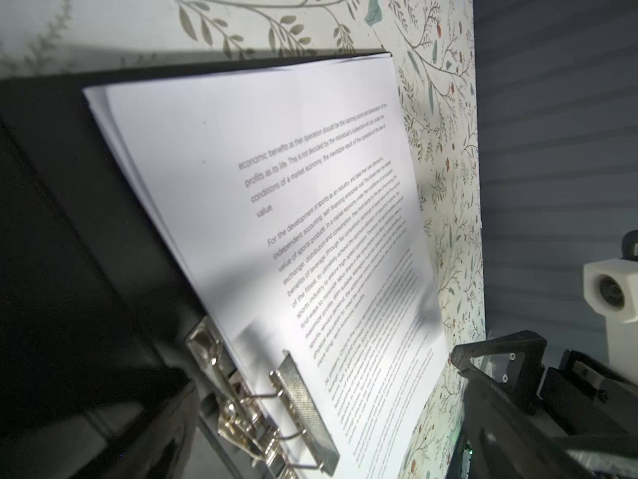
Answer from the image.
Which is nearer to the camera, would you say: the metal clip at pixel column 304, row 408 or the spot at column 50, row 134? Answer in JSON.

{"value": "spot at column 50, row 134"}

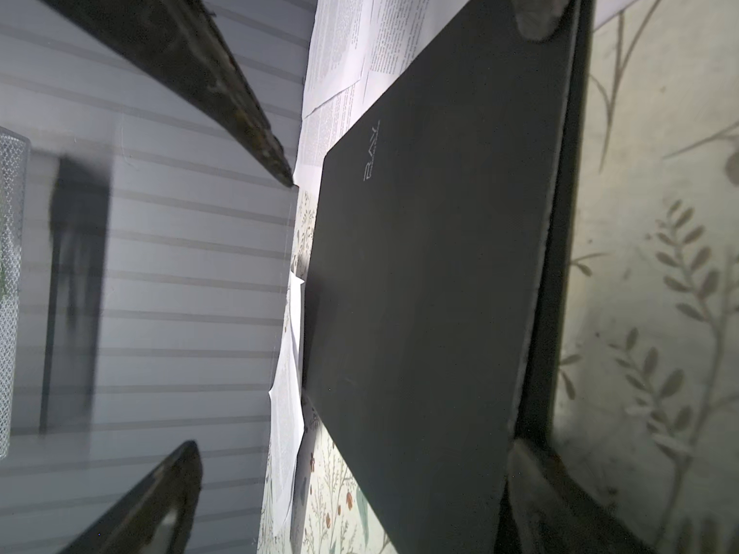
Which is nearer to the camera, would you say: the folder at pixel column 431, row 283 or the desk at pixel column 692, row 309? Answer in JSON.

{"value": "desk"}

